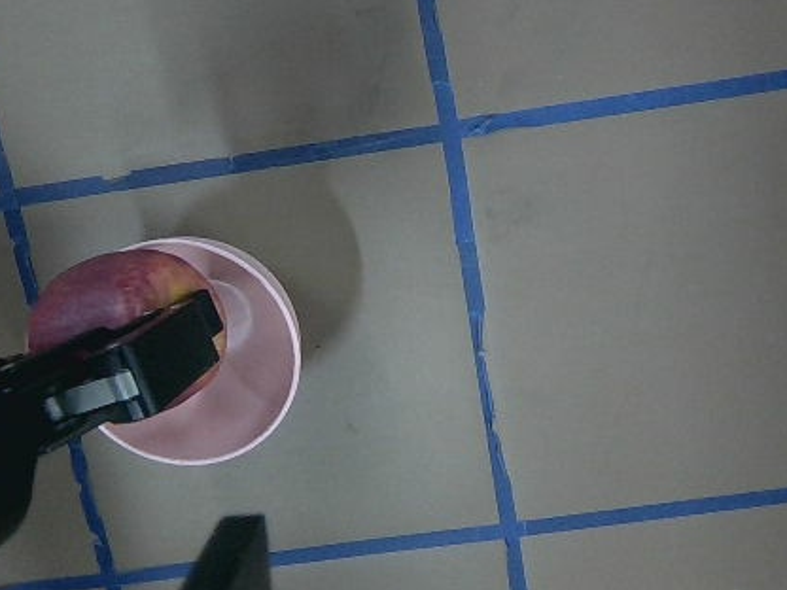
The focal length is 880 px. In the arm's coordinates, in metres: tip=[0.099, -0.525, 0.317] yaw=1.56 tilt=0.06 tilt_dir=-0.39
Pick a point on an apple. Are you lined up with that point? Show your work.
Apple: pixel (110, 288)
Going straight down, the gripper lands at: (504, 228)
Offset right in the image: about -0.161 m
Offset up in the image: about 0.000 m
Image right, in the arm's axes = (cos(yaw), sin(yaw)) = (cos(1.56), sin(1.56)) = (0.011, 1.000)
Image up, in the arm's axes = (-sin(yaw), cos(yaw)) = (-1.000, 0.011)
Move = offset right * image right + offset up * image up = -0.161 * (0.011, 1.000) + 0.000 * (-1.000, 0.011) = (-0.002, -0.161) m
New position = tip + move = (0.099, -0.525) + (-0.002, -0.161) = (0.097, -0.686) m
Distance to move = sqrt((-0.002)^2 + (-0.161)^2) = 0.161 m
Lined up (within 0.02 m)? 0.161 >= 0.02, so no
